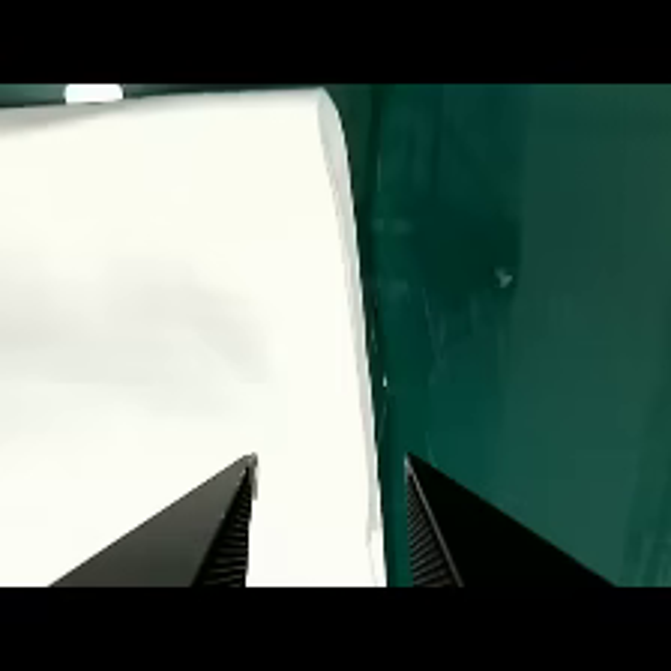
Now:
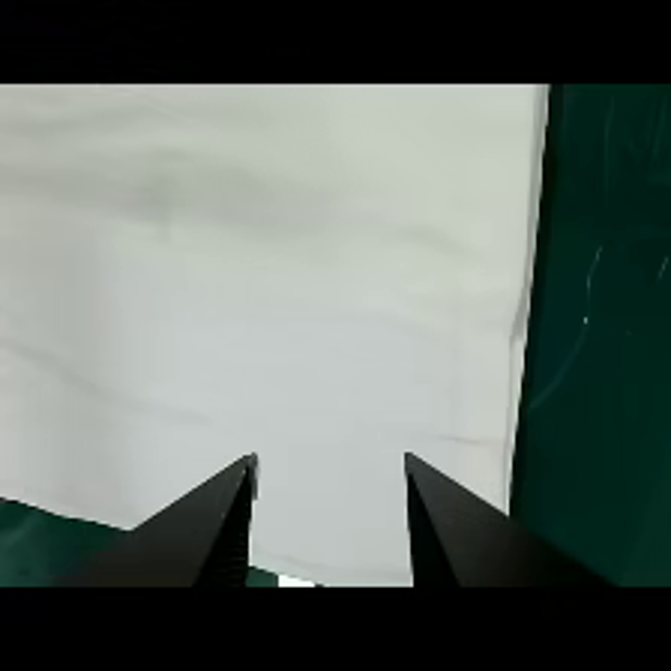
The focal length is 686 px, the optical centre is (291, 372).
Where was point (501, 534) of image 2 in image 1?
on the gripper
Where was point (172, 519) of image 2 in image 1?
on the gripper
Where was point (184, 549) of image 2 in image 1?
on the gripper
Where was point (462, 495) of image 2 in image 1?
on the gripper
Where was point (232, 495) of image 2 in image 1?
on the gripper
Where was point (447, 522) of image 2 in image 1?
on the gripper
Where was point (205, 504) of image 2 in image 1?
on the gripper
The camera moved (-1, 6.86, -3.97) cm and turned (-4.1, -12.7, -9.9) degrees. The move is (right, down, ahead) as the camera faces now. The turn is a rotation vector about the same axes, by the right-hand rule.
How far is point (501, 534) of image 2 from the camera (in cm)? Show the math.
In image 1: it moves with the camera, so can't triangulate
Estimated depth ≈ 12.1 cm
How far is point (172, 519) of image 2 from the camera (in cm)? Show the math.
In image 1: it moves with the camera, so can't triangulate
Estimated depth ≈ 12.9 cm
